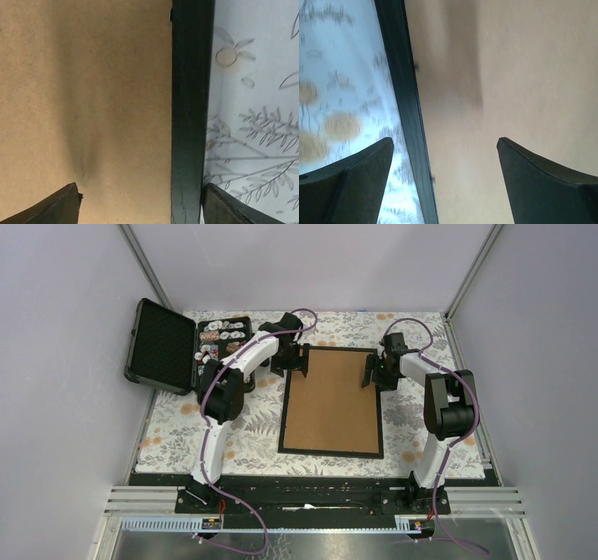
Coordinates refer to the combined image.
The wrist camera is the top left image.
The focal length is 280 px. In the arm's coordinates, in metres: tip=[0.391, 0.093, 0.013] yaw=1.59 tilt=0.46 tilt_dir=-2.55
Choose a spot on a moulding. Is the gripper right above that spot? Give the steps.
Moulding: at (190, 93)
Where the gripper would land: (140, 187)
Gap right in the picture ~ 0.022 m
Gap up in the picture ~ 0.052 m
Picture right, in the arm's axes = (cos(yaw), sin(yaw)) = (cos(1.59), sin(1.59)) = (-0.019, 1.000)
Picture up, in the arm's axes = (-sin(yaw), cos(yaw)) = (-1.000, -0.019)
Move = gap right * picture right + gap up * picture up = 0.022 * (-0.019, 1.000) + 0.052 * (-1.000, -0.019) = (-0.052, 0.021) m
New position = tip + move = (0.391, 0.093) + (-0.052, 0.021) = (0.339, 0.114) m
Distance to move = sqrt((-0.052)**2 + 0.021**2) = 0.056 m
Lined up (within 0.02 m)? 0.056 >= 0.02, so no
